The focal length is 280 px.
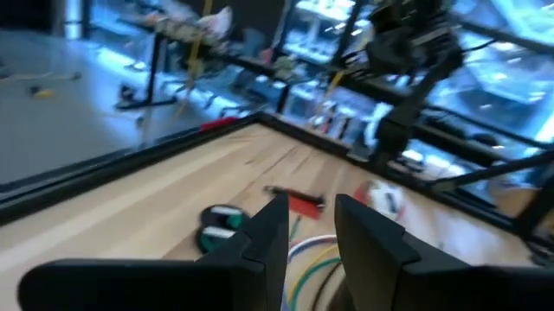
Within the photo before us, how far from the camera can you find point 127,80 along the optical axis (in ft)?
11.31

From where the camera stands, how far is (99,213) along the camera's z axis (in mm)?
331

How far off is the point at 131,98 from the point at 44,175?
1.66 meters

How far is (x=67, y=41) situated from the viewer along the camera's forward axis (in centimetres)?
429.4

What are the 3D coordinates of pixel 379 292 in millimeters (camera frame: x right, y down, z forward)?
(23, 31, 65)

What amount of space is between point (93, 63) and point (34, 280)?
4.61 metres

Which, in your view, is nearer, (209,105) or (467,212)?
(467,212)

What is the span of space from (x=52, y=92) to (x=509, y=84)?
4.61 meters

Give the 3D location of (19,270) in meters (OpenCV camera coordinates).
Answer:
(-0.228, 0.099, 0.244)

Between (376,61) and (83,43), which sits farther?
(83,43)

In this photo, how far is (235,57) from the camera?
7.333 feet

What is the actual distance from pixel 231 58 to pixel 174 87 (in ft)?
5.61

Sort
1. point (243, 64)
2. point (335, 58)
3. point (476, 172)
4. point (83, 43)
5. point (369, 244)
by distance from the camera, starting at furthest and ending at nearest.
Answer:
1. point (83, 43)
2. point (243, 64)
3. point (335, 58)
4. point (476, 172)
5. point (369, 244)

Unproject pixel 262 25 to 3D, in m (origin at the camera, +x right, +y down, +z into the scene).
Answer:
(-0.210, -1.643, 3.445)

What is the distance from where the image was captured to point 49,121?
6.961 ft

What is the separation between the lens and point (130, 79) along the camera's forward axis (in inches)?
137.87

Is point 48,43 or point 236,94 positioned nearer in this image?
point 236,94

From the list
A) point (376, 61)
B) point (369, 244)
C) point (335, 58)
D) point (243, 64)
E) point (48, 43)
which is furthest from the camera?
point (48, 43)

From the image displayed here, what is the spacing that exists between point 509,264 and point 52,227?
736 millimetres

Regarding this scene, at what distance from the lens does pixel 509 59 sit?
2943mm

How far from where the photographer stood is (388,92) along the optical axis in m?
1.06

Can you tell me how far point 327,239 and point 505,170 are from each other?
1.742ft

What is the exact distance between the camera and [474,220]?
2.242ft
